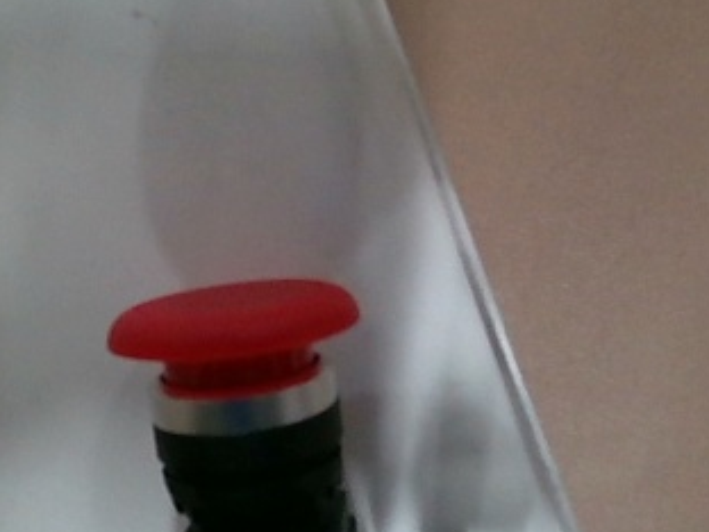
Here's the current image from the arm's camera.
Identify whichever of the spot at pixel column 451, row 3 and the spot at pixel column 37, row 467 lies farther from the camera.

spot at pixel column 451, row 3

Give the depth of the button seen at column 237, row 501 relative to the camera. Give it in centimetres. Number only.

13.0

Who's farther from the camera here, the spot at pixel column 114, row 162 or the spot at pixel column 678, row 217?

spot at pixel column 678, row 217

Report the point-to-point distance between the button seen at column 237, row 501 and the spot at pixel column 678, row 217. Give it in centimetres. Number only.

21.1

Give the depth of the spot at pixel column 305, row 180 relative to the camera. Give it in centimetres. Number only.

15.2

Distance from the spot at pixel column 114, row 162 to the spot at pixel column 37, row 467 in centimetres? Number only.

5.9

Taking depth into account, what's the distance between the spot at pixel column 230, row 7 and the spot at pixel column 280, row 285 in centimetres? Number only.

4.8

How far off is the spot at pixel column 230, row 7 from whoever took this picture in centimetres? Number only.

14.8

